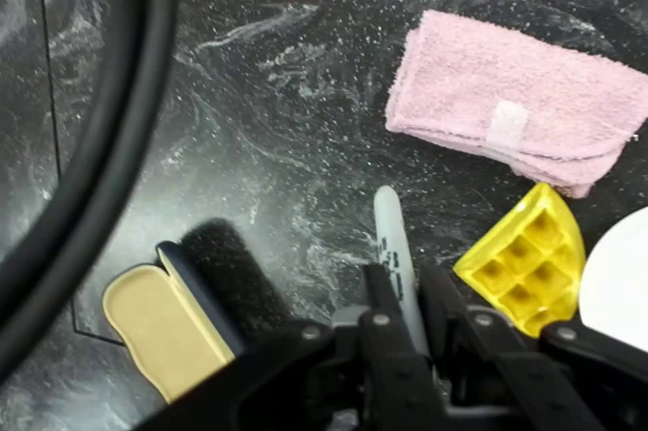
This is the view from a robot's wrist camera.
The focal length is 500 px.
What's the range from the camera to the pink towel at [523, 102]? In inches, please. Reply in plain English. From the lens, the pink towel at [523, 102] is about 11.9 in away.
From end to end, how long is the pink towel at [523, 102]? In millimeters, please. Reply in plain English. Measured along its longest side, the pink towel at [523, 102] is about 141 mm.
